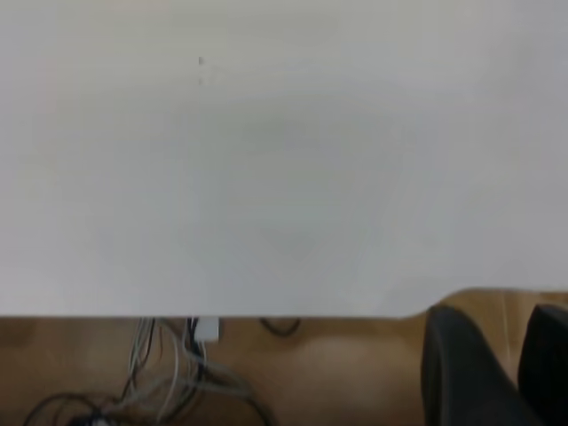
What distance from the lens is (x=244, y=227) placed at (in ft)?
1.554

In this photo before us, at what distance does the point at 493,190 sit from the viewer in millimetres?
481

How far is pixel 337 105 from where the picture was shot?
1.635ft

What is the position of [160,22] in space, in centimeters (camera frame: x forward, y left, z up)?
(51.6, 12.2, 18.6)

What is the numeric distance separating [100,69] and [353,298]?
311mm

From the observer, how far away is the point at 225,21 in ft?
1.693

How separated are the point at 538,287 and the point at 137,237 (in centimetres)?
34.4

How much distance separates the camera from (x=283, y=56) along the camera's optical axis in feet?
1.670

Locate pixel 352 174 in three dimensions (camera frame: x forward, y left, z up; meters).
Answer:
(0.484, -0.056, 0.040)

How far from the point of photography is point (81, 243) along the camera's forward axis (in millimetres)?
471

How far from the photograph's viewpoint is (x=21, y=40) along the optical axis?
51.2 centimetres

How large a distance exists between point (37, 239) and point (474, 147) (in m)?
0.391

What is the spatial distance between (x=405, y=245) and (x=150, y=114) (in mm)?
256

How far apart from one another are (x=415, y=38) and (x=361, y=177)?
5.74 inches

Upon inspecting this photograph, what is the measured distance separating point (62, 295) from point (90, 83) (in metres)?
0.194

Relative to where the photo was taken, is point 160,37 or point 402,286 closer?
point 402,286

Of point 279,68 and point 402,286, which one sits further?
point 279,68

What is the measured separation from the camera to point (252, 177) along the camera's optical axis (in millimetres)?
484

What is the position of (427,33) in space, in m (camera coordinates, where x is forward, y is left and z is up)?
(0.513, -0.128, 0.175)

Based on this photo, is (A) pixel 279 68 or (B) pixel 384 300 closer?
(B) pixel 384 300

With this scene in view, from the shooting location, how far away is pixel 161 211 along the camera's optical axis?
47.7 cm
